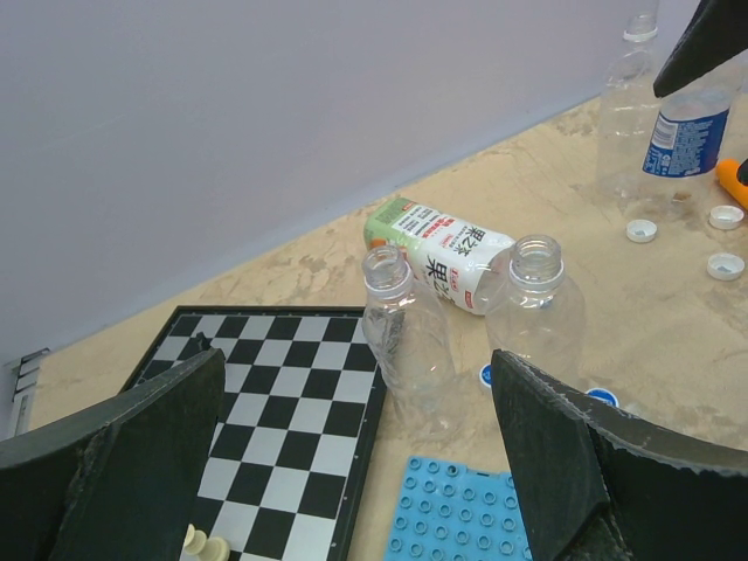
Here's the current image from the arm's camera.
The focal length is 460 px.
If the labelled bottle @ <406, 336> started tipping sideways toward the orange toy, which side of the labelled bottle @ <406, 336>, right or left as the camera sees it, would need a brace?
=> right
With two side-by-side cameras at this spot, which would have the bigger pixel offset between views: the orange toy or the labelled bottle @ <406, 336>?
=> the labelled bottle
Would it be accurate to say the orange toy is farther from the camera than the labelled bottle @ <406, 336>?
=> yes
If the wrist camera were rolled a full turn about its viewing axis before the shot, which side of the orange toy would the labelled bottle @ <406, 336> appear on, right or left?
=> left
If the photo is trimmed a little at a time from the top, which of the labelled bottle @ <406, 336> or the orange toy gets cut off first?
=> the orange toy
